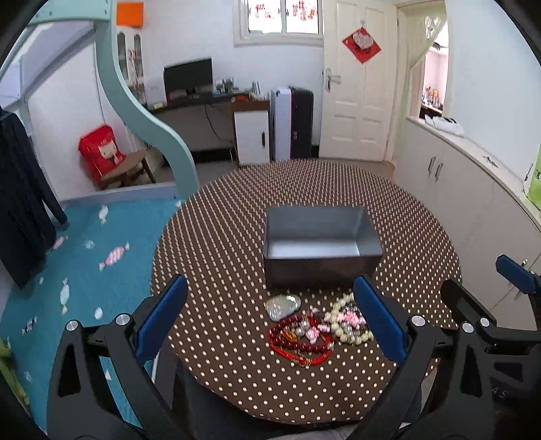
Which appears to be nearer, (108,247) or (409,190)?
(108,247)

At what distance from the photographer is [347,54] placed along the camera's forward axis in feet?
4.832

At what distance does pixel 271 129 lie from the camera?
5.437 feet

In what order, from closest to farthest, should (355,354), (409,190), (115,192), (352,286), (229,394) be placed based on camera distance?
(229,394) < (355,354) < (352,286) < (115,192) < (409,190)

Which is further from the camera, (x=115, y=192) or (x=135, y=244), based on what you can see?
(x=115, y=192)

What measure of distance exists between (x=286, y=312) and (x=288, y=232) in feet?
0.420

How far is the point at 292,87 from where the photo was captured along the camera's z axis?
165.6 cm

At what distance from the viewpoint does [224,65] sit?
163.6 centimetres

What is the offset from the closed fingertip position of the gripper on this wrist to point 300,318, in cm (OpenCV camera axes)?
(3.5, 8.6, 9.7)

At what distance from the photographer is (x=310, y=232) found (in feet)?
1.048

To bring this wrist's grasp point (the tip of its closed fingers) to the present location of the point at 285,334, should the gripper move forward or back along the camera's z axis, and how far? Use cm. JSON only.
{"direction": "forward", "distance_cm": 7.4}

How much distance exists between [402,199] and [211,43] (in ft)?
7.191

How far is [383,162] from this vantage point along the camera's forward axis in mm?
2232

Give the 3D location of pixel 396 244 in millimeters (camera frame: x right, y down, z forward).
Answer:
(220, 47, 316)

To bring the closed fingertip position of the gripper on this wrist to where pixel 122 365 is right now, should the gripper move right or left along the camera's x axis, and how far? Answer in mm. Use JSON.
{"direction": "left", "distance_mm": 46}

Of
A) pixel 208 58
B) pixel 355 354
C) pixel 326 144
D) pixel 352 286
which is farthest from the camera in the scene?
pixel 326 144

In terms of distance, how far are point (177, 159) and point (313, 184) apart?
1.932 feet

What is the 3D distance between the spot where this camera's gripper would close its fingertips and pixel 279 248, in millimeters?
188

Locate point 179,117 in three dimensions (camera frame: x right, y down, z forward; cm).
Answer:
(-102.7, -112.0, 197.1)

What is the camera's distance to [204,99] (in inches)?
58.34

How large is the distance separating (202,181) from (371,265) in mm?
1931

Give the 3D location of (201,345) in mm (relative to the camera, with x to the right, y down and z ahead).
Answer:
(-83, 151, 203)

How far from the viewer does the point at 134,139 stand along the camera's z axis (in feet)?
5.354

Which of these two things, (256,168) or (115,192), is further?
(115,192)

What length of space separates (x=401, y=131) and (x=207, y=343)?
2.652 m

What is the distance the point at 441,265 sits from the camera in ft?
0.879

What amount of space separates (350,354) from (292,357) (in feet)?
0.221
